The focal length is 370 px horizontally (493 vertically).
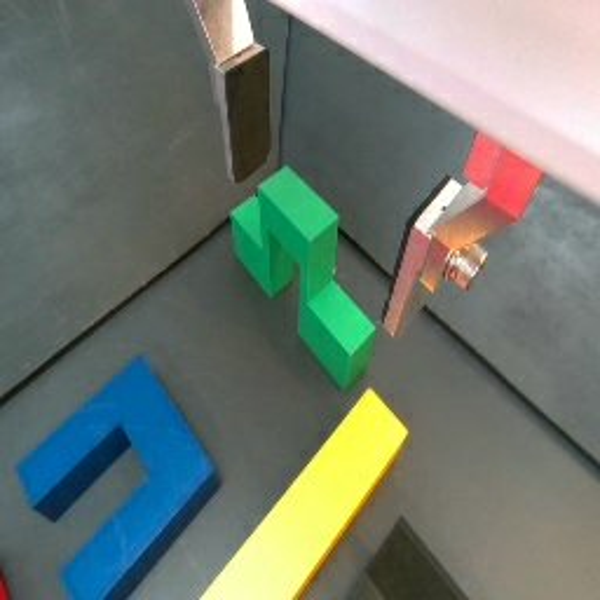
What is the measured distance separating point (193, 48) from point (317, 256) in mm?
228

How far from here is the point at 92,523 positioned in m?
0.265

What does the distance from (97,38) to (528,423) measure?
45.2 cm

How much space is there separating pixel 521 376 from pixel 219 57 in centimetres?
30.8

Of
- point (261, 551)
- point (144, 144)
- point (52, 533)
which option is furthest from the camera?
point (144, 144)

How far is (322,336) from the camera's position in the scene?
0.306 metres

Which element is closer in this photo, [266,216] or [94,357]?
[266,216]

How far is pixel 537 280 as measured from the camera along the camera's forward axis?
0.999 feet

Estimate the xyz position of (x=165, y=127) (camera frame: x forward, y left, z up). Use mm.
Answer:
(360, 126, 130)

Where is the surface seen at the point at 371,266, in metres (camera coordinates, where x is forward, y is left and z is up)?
(0.382, -0.082, 0.029)

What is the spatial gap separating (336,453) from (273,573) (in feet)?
0.229

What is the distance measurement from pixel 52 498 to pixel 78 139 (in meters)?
0.222

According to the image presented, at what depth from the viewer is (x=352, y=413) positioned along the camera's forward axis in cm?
26.8

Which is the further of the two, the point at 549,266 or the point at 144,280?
the point at 144,280

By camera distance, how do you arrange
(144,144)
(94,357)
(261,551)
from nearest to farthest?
(261,551) → (94,357) → (144,144)

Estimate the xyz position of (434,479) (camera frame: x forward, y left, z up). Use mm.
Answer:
(284, -110, -103)

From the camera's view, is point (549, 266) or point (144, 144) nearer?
point (549, 266)

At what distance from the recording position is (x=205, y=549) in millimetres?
259

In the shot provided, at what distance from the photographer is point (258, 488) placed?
0.279m

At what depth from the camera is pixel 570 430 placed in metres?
0.292

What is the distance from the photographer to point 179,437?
10.46 inches

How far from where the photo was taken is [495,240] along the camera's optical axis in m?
0.321

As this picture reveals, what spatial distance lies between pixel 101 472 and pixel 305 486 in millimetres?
160
